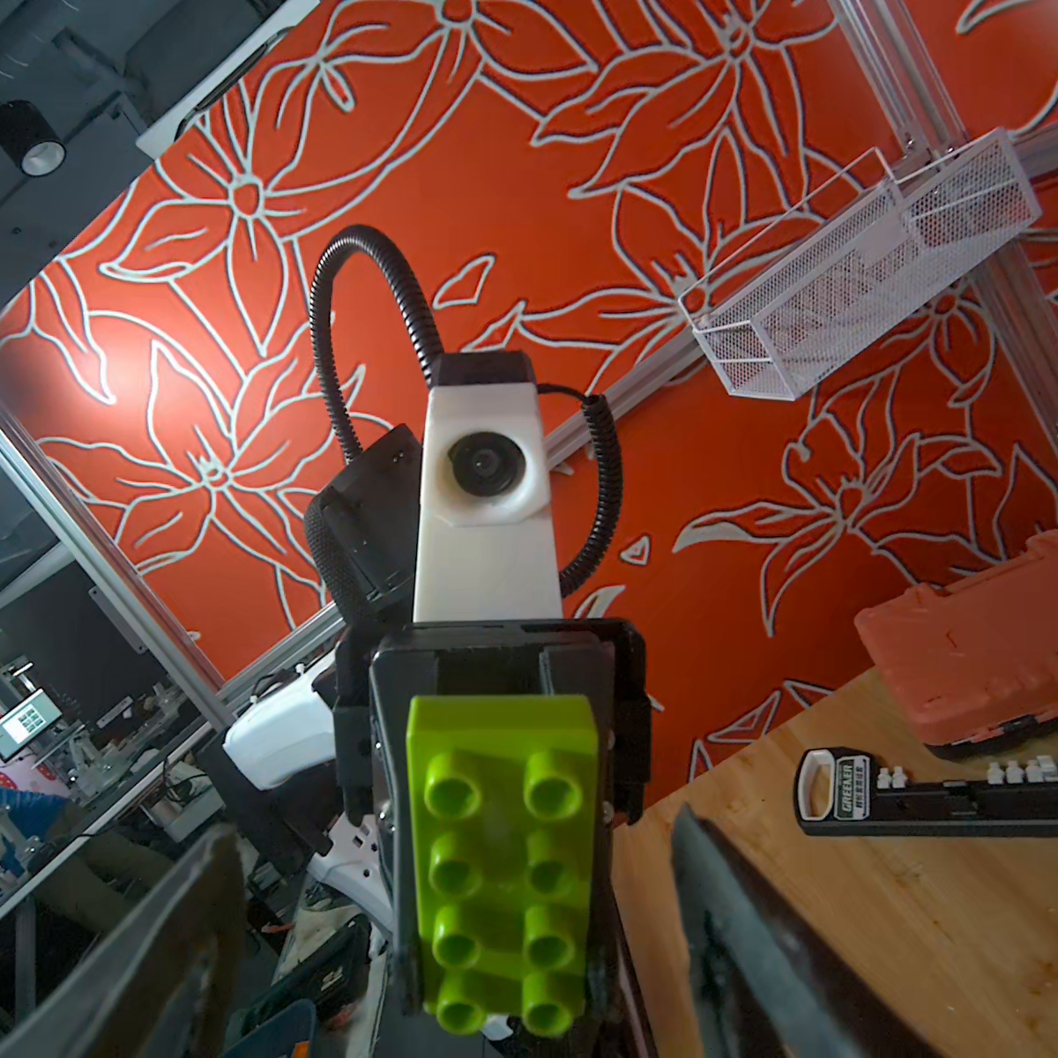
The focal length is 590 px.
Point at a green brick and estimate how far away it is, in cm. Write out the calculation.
Location: (503, 762)
Opposite edges: (415, 866), (592, 865)
Size in pixels = sqrt((592 - 415)^2 + (866 - 865)^2) = 177 px
Real size: about 2.9 cm
Distance from the camera = focal length * real size / size in pixels = 590 * 2.9 / 177 = 9.7 cm
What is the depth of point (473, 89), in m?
0.637
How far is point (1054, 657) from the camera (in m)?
0.514
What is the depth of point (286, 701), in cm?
45.1
